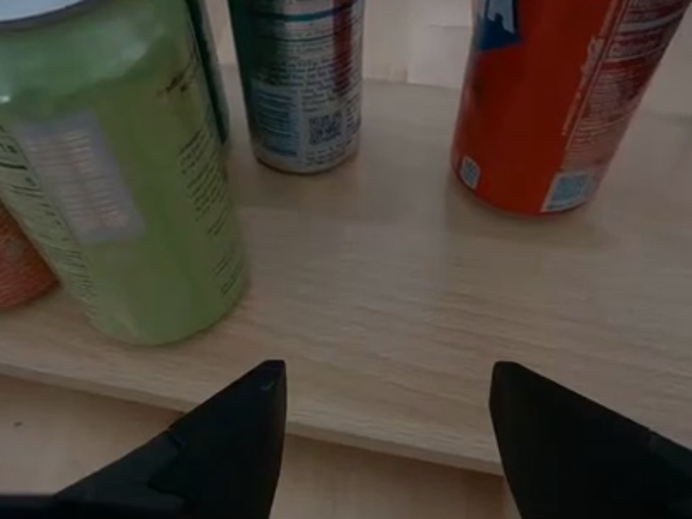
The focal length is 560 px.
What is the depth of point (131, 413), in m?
0.231
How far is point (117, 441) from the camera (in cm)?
22.3
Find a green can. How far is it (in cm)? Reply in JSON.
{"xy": [59, 65], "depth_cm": 11.9}
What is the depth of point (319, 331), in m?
0.207
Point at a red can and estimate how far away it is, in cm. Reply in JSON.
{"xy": [572, 36], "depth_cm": 18.1}
